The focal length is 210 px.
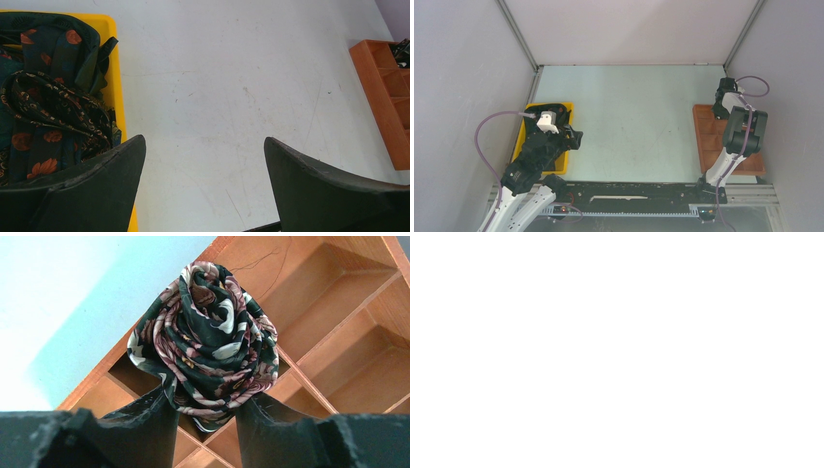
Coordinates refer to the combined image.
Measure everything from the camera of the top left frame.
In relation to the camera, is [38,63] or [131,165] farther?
[38,63]

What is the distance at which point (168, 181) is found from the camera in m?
0.35

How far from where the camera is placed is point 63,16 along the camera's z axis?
310 mm

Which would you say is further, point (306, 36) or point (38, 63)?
point (306, 36)

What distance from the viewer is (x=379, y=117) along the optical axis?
0.53 metres

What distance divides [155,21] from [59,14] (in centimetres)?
17.5

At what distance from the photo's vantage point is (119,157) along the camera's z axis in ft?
0.35

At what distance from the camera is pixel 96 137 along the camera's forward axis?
0.939ft

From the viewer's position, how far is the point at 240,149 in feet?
1.32

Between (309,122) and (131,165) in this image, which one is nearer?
(131,165)

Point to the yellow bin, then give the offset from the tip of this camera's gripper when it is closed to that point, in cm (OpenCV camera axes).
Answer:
(117, 96), offset (-12.8, -4.6, 15.3)

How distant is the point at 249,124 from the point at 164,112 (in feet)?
0.57

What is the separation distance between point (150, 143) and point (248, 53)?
30.1 cm

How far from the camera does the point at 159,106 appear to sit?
0.38 meters

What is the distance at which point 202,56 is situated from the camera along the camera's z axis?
44.3 centimetres

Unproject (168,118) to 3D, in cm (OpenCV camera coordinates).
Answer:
(-6.9, 0.3, 38.0)

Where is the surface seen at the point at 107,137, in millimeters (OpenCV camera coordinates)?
(-140, 29, 291)

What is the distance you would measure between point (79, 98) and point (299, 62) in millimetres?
488
